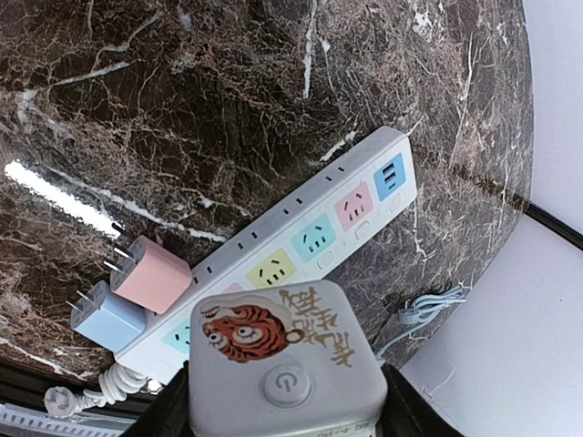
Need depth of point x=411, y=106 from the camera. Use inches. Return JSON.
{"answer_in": 10.5}
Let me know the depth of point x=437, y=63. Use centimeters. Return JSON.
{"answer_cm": 25.7}
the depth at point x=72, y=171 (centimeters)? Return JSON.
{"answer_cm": 15.6}
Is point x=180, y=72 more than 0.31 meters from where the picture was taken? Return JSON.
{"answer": false}
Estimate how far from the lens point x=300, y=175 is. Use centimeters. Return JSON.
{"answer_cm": 24.3}
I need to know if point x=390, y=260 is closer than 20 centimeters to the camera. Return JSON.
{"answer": false}
